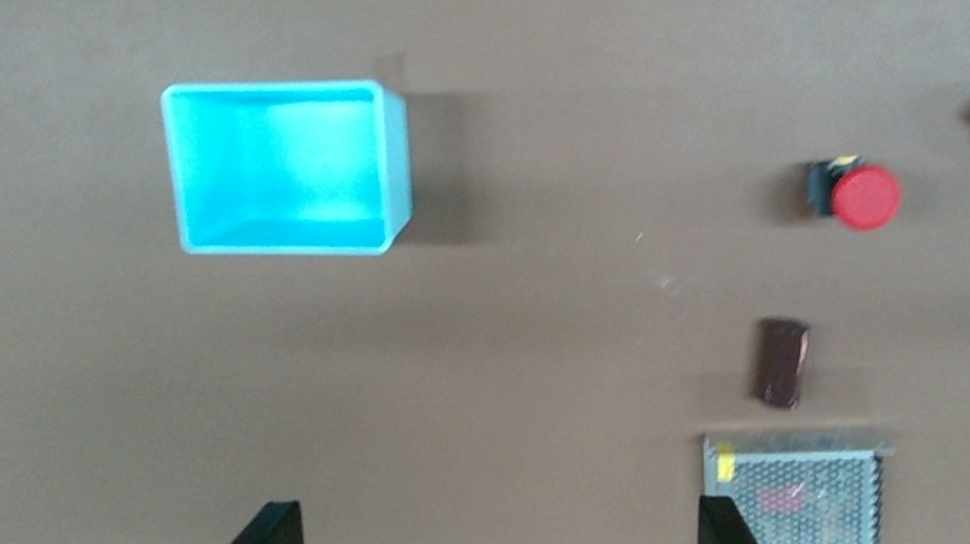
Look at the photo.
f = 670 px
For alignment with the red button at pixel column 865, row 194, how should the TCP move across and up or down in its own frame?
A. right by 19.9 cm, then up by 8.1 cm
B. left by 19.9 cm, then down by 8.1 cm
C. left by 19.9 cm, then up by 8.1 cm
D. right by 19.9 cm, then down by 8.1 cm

A

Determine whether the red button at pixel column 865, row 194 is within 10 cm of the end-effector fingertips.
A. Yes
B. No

B

